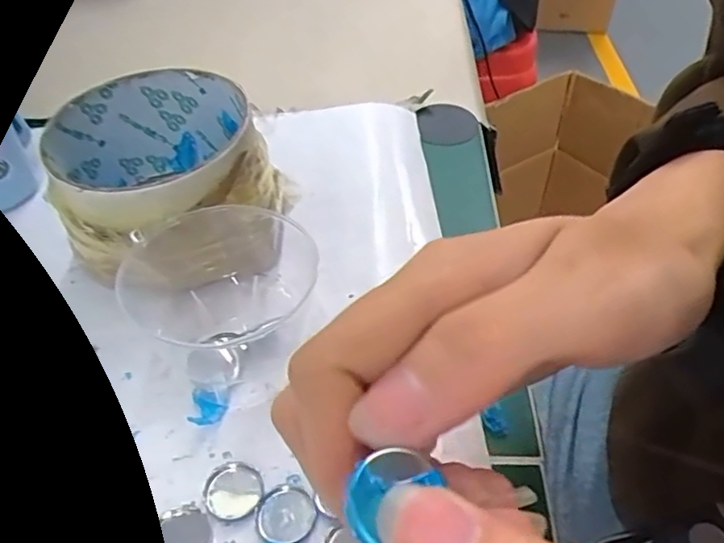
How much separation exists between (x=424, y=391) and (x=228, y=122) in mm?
198

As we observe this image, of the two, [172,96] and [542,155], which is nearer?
[172,96]

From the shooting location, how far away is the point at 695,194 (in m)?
0.180

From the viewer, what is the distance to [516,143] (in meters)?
1.007

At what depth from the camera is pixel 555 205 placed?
112.9cm

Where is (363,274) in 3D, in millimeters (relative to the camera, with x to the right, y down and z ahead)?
(1, 1, 266)

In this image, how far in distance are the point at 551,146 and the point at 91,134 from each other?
0.921m

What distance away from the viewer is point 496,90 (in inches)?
39.80

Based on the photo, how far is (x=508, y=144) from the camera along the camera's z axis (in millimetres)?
999

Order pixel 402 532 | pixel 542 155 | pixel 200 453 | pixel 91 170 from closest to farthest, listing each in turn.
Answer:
pixel 402 532
pixel 200 453
pixel 91 170
pixel 542 155

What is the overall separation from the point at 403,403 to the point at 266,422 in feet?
0.377

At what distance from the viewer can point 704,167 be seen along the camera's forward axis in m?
0.193

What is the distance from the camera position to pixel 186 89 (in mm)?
274

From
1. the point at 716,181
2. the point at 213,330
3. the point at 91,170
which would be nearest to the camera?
the point at 716,181

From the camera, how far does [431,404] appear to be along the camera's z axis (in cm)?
11.7

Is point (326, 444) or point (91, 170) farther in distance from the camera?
point (91, 170)

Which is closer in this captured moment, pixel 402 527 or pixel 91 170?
pixel 402 527

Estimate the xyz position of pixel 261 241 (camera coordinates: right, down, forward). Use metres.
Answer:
(-0.042, -0.013, 0.259)

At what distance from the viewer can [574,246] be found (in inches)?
5.24

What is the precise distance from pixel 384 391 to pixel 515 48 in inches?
38.45

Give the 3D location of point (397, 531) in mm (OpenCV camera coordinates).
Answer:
(6, 43, 103)

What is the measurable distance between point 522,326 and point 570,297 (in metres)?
0.013
